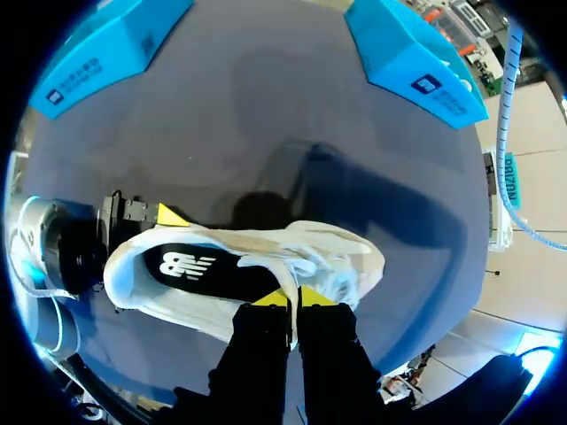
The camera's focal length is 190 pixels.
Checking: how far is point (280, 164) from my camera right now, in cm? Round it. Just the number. 23
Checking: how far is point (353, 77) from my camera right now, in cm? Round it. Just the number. 26
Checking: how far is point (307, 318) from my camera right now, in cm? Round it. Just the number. 8
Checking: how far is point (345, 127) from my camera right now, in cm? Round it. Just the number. 25
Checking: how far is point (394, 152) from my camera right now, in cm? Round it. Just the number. 28
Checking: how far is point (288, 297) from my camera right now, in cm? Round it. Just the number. 10
